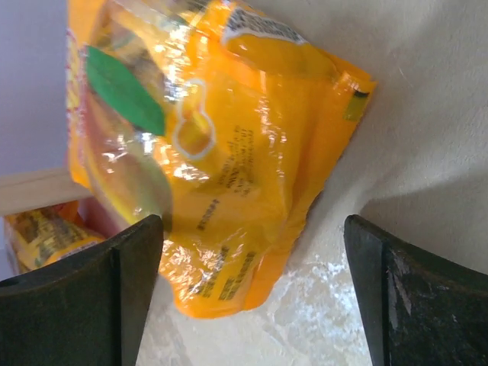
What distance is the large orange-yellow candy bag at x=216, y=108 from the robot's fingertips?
2.1 inches
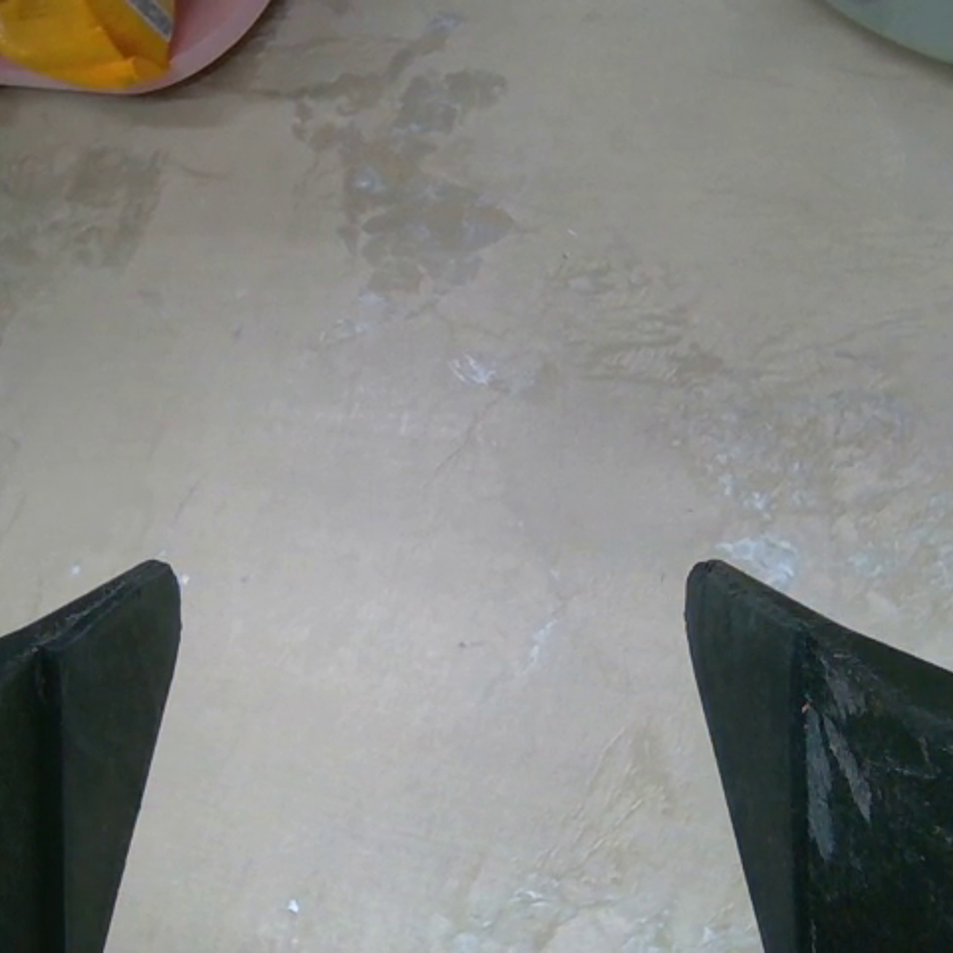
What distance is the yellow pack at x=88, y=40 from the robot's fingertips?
17.2 inches
